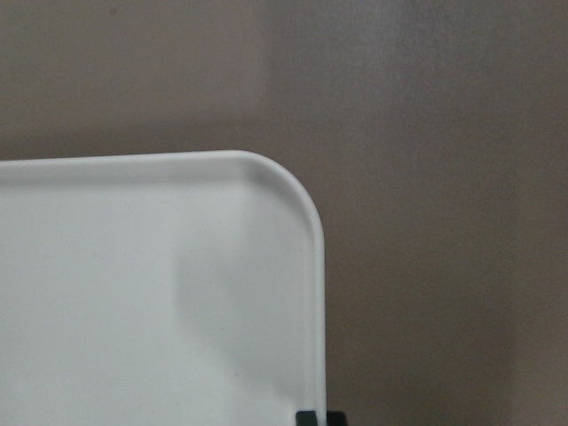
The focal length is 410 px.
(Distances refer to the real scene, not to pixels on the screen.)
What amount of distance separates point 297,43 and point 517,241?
0.431ft

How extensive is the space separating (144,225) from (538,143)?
180 mm

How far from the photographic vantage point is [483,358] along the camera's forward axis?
0.178m

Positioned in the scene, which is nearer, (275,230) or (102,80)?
(275,230)

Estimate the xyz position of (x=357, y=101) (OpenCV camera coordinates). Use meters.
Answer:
(0.033, -0.050, 0.187)

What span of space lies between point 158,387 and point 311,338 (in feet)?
0.251

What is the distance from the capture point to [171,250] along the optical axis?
195 mm

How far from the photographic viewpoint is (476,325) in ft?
0.584

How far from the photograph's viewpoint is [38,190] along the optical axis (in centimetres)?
21.1

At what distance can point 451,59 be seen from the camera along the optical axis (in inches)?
6.99

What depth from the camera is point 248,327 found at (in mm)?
186

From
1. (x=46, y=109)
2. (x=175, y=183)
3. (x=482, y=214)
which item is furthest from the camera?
(x=46, y=109)

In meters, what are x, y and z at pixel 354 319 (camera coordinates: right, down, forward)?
(0.032, 0.050, 0.188)

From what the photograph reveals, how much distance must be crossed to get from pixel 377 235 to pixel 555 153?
0.080 meters

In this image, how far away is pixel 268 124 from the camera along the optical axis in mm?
195

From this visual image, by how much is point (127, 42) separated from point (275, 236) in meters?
0.127

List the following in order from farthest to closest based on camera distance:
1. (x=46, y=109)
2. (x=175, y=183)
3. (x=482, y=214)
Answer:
(x=46, y=109) → (x=175, y=183) → (x=482, y=214)

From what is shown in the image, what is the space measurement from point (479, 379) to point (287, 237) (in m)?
0.104

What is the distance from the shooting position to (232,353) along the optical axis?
186 millimetres

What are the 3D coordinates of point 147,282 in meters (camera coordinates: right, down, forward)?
(-0.066, 0.034, 0.196)

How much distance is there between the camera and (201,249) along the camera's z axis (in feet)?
0.631

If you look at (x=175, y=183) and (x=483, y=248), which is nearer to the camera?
(x=483, y=248)
